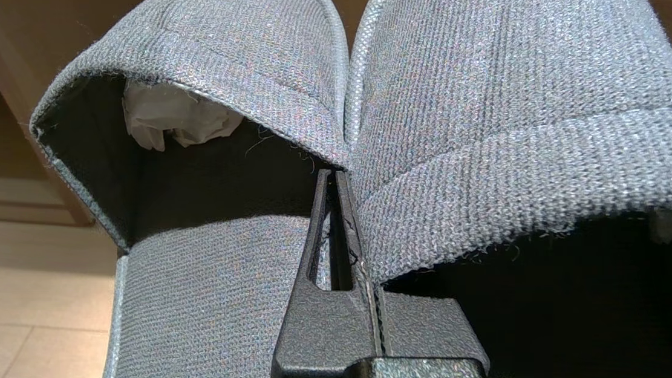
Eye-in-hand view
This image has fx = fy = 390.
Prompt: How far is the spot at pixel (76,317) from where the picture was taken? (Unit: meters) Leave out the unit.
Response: 0.765

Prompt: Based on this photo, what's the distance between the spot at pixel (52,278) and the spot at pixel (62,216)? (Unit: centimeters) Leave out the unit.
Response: 14.6

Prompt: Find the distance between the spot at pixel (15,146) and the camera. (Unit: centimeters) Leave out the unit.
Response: 97.5

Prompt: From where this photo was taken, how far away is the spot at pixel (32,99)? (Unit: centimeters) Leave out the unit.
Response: 67.3

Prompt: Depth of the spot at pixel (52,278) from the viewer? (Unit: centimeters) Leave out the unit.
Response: 82.0

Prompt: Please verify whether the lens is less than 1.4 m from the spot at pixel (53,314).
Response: Yes

